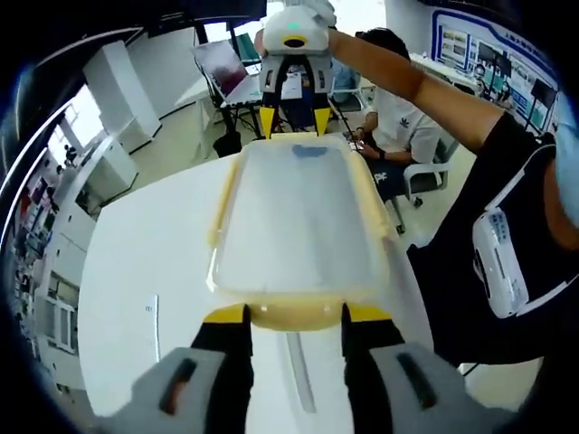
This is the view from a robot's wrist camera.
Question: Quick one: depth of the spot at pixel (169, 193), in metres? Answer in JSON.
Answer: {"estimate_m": 0.545}

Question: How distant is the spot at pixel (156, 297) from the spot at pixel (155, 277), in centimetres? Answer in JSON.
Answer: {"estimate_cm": 5.8}

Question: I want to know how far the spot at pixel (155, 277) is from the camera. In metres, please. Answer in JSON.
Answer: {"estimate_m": 0.375}

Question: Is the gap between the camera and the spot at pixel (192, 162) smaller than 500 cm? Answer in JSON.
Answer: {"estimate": true}

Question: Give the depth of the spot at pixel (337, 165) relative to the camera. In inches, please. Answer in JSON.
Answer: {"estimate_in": 8.4}

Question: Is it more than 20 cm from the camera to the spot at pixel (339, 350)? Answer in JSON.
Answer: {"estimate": true}

